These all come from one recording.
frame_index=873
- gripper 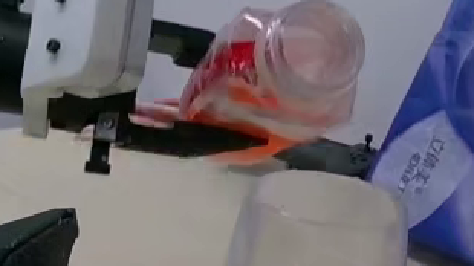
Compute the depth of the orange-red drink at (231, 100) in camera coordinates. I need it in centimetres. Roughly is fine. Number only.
26
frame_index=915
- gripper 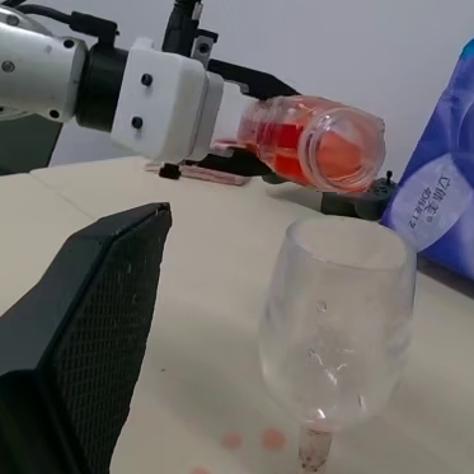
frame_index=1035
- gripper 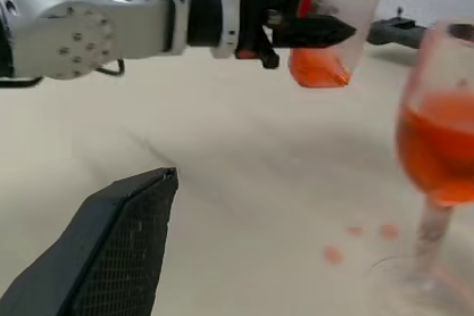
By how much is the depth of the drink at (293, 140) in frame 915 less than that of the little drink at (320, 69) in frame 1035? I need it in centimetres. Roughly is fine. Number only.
16
